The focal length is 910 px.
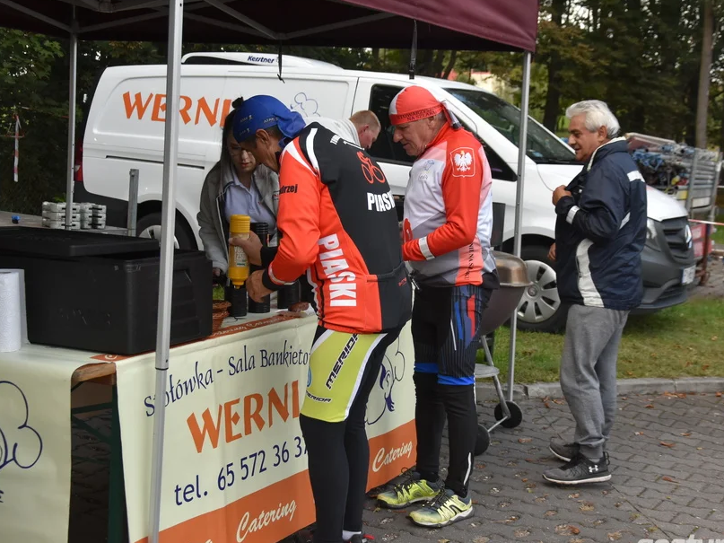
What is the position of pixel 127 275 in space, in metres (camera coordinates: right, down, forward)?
(-0.79, 0.01, 3.08)

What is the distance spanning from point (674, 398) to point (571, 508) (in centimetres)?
255

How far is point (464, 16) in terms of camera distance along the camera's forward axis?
14.9ft

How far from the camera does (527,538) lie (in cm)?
417

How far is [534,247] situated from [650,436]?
8.38ft

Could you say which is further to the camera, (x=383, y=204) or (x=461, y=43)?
(x=461, y=43)

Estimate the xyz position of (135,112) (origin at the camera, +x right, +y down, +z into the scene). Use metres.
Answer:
(-2.28, -1.60, 9.19)

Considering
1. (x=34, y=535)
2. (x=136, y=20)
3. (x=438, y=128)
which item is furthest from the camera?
(x=136, y=20)

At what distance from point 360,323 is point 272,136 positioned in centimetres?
77

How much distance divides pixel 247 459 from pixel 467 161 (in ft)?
5.12

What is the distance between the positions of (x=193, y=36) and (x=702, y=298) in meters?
7.07

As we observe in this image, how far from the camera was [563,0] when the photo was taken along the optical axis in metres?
20.6

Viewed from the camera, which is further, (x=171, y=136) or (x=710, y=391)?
(x=710, y=391)

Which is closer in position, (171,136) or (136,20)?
(171,136)

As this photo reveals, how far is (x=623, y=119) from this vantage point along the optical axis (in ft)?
71.5

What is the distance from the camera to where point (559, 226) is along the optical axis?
4.72 metres

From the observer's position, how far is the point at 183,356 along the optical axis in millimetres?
3324

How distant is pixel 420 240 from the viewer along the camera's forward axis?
4.03 metres

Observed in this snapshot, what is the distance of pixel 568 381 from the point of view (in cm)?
475

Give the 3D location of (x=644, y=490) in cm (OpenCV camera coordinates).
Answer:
(152, 117, 484)

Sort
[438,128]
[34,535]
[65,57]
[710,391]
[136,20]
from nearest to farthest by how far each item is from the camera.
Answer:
1. [34,535]
2. [438,128]
3. [136,20]
4. [710,391]
5. [65,57]

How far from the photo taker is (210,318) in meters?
3.51

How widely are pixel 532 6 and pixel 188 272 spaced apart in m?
2.82
